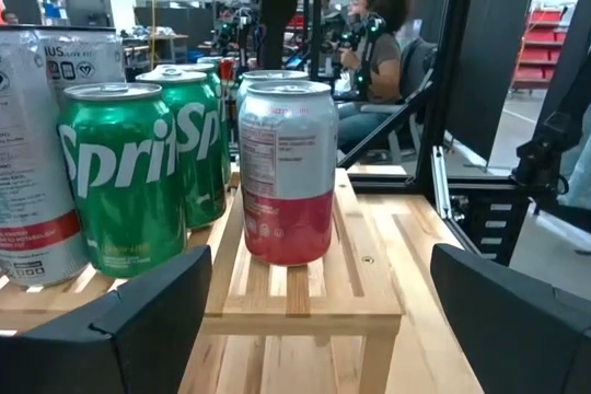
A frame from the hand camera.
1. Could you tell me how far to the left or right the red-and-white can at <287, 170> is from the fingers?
left by 1.4 centimeters
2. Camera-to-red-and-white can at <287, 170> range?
22.2 centimeters
